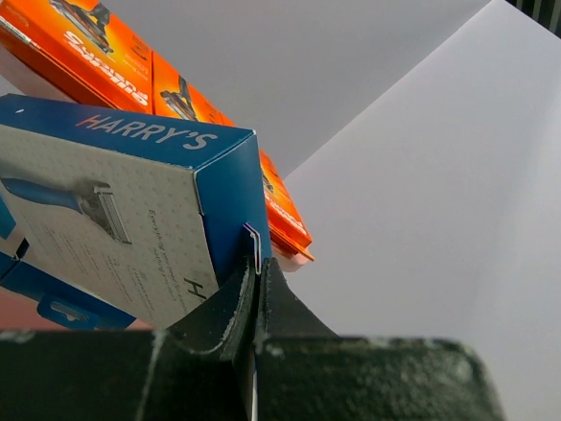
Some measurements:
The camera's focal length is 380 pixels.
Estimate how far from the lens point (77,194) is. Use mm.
It's roughly 159 mm from the lens.
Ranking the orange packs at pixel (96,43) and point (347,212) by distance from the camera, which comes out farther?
It would be point (347,212).
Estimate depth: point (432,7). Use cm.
Roughly 78.4 cm from the viewpoint.
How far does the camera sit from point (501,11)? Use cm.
Depth: 83.1 cm.
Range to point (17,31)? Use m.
About 0.209 m.
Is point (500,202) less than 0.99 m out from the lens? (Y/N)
Y
